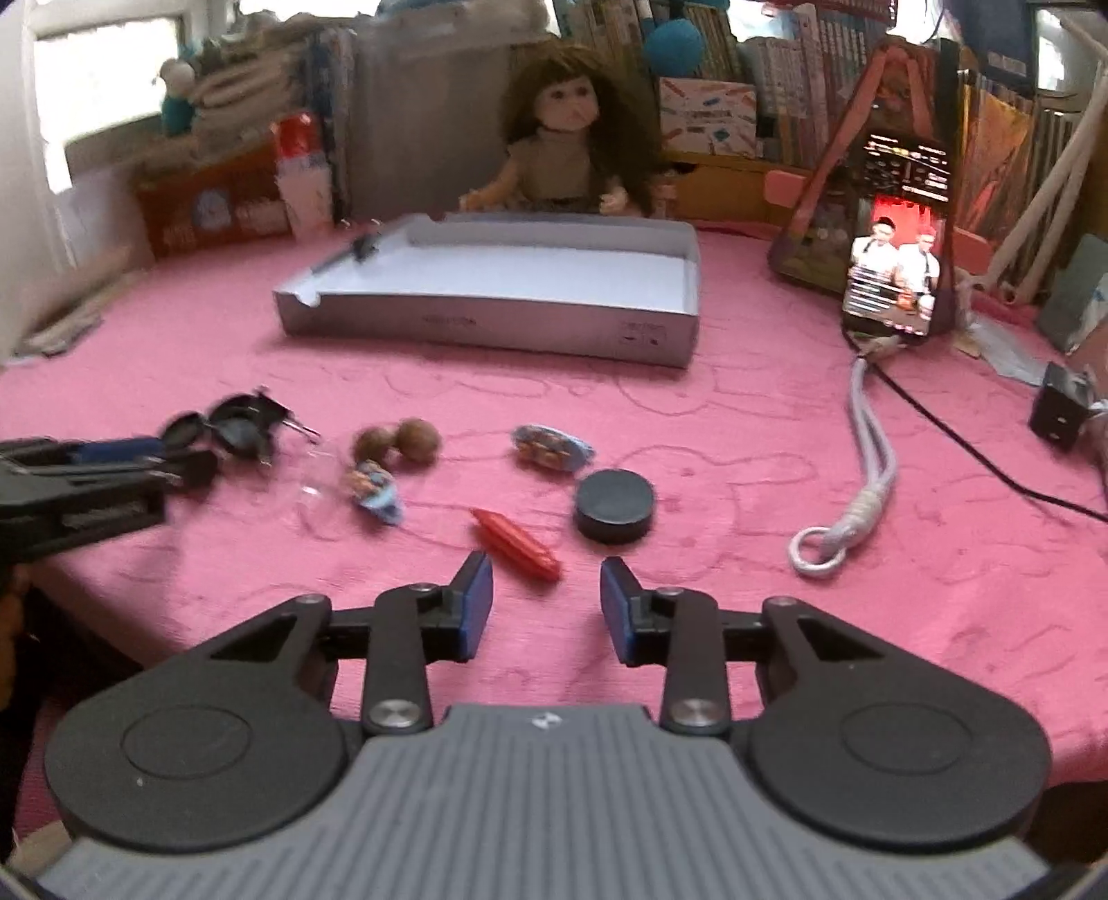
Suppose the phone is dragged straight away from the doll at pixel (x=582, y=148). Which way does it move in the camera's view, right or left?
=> right
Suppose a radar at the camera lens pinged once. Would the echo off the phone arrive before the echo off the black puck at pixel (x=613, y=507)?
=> no
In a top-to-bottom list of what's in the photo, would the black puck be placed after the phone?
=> yes
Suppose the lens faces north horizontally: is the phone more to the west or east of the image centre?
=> east
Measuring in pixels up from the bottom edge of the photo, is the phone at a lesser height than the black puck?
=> no
